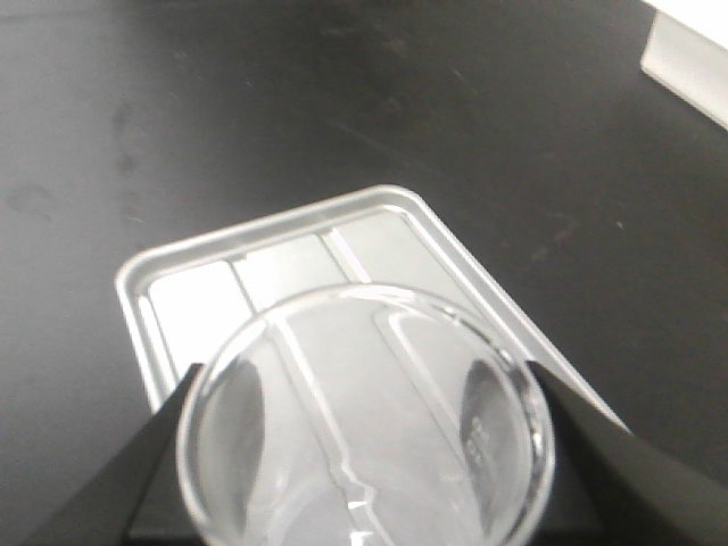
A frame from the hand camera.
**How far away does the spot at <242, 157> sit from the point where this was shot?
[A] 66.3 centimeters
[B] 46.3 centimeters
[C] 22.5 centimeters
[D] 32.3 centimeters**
[D]

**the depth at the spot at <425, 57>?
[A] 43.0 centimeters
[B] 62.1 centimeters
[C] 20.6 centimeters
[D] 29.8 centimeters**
[A]

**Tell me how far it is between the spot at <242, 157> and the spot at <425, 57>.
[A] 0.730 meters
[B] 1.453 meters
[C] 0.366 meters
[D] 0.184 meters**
[D]

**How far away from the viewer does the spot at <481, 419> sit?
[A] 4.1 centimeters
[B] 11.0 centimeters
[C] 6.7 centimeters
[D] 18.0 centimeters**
[B]

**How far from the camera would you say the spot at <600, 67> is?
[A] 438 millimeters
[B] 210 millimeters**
[A]

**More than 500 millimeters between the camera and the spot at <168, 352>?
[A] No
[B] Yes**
[A]

